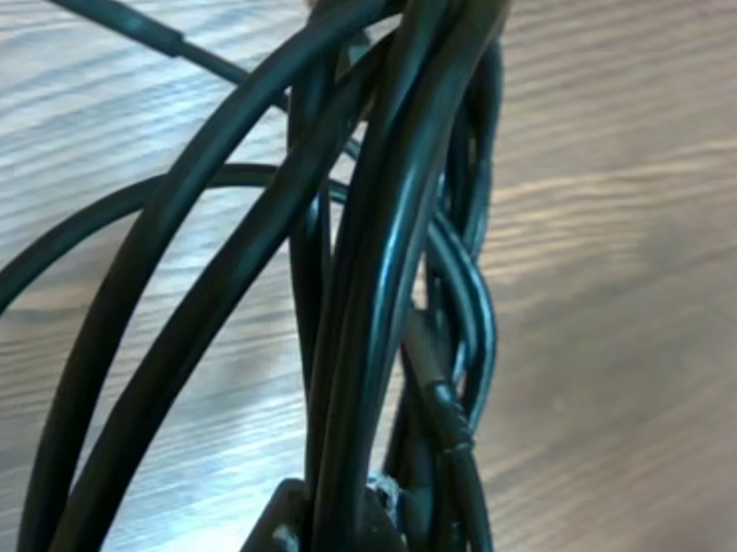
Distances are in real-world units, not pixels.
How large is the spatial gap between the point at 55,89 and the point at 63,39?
0.024 m

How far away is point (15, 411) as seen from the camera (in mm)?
305

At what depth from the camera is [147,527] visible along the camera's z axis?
0.331 meters

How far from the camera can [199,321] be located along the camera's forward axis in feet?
0.243

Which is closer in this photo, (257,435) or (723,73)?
(257,435)

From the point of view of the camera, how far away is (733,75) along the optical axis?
45.1 centimetres

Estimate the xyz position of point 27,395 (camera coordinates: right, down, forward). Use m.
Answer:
(-0.166, 0.058, 0.307)

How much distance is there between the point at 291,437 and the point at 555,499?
0.183 meters

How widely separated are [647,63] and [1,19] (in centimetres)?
37.4

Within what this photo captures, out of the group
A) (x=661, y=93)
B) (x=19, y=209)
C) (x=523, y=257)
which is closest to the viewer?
(x=19, y=209)

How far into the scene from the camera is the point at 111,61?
1.027 feet

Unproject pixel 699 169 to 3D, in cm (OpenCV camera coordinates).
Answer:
(22.1, -7.2, 44.5)

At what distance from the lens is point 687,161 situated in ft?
1.448

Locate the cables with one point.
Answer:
[375, 285]

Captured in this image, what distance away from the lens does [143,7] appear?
317 millimetres

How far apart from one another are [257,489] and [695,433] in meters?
0.307

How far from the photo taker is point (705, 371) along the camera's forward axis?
45.8cm

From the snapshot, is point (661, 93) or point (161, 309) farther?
point (661, 93)
